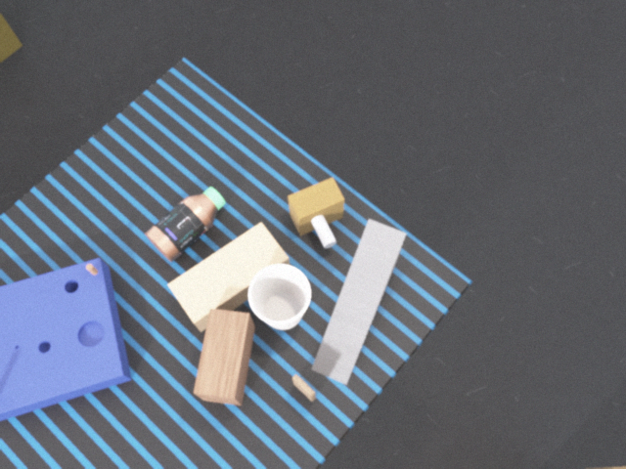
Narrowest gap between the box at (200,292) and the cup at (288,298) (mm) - 6 millimetres
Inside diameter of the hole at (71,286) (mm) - 18 millimetres
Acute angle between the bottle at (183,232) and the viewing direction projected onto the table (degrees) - 46 deg
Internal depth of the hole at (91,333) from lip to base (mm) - 8 millimetres
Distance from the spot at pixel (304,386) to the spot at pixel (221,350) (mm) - 104 millimetres
